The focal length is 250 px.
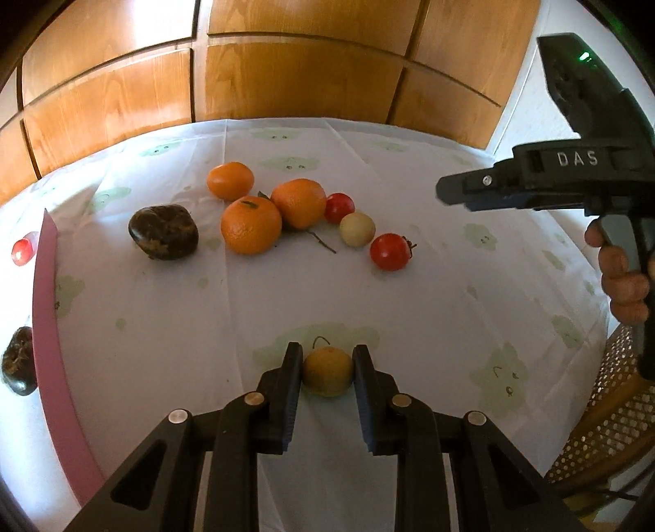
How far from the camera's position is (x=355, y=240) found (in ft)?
0.570

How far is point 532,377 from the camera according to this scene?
0.440 ft

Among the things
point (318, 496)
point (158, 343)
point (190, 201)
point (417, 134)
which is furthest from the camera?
point (417, 134)

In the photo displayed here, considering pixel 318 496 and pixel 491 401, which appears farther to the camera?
pixel 491 401

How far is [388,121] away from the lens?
43.8 cm

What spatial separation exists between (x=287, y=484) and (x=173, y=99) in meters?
0.489

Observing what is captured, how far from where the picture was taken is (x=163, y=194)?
184mm

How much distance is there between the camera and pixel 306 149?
11.00 inches

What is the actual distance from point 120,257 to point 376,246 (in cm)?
18.4

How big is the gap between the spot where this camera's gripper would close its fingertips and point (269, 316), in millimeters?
36

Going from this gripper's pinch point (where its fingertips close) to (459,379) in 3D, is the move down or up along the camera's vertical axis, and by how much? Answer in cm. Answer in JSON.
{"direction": "down", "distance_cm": 2.2}

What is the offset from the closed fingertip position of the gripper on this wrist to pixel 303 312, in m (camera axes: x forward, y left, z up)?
(0.010, 0.012, 0.019)

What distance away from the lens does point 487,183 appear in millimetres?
108

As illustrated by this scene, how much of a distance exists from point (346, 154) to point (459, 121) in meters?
0.430

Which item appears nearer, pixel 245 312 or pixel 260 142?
pixel 245 312

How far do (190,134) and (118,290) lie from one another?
0.911ft

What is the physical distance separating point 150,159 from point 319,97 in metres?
0.306

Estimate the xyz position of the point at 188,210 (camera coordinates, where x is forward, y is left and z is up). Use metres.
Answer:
(0.176, 0.112, 0.061)

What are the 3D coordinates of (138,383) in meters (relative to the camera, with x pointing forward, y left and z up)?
(0.093, 0.094, -0.049)

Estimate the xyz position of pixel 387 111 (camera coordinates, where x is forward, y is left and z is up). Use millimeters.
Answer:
(416, -127, 359)

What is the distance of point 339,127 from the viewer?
0.355m

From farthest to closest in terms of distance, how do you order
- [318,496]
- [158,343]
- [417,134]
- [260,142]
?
[417,134] > [260,142] > [158,343] > [318,496]

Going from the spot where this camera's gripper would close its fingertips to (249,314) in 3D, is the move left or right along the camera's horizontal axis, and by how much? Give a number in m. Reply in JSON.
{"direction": "left", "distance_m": 0.042}

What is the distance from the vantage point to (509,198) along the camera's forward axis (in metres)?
0.106

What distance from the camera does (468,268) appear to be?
0.645ft

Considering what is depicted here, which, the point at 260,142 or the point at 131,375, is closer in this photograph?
the point at 131,375

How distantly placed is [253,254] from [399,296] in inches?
3.94
